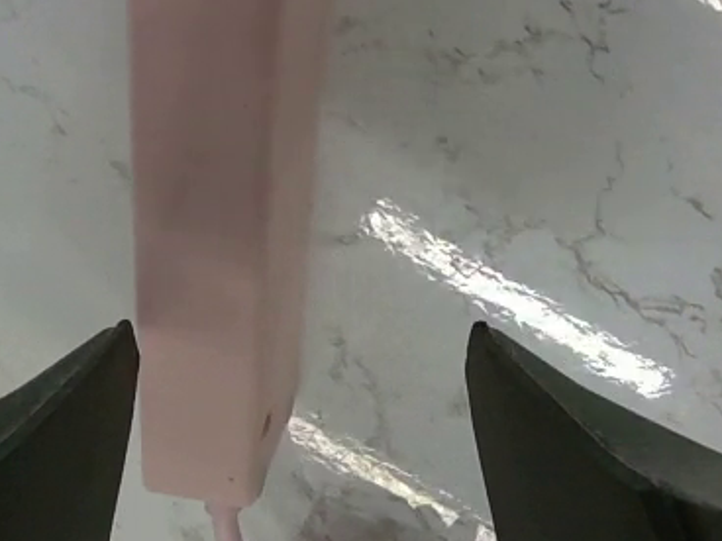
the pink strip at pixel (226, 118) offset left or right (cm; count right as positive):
-1.3
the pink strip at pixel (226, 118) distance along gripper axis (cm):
2.4
